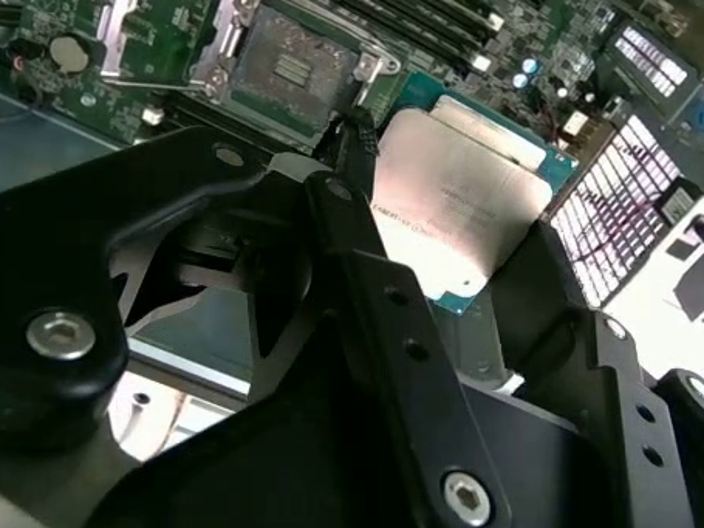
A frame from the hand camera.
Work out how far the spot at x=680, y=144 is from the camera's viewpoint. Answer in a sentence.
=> In camera coordinates, the spot at x=680, y=144 has a depth of 9.7 inches.
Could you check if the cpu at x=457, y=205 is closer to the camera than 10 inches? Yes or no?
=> Yes
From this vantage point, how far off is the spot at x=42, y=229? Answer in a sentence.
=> The range from the camera to the spot at x=42, y=229 is 3.1 inches.
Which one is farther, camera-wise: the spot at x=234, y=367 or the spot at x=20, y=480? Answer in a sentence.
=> For the spot at x=234, y=367 versus the spot at x=20, y=480, the deeper object is the spot at x=234, y=367.
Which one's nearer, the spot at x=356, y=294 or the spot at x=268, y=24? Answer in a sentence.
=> Comparing the spot at x=356, y=294 with the spot at x=268, y=24, the nearer to the camera is the spot at x=356, y=294.
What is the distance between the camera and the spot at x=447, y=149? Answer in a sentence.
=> The spot at x=447, y=149 appears at a camera distance of 5.5 inches.
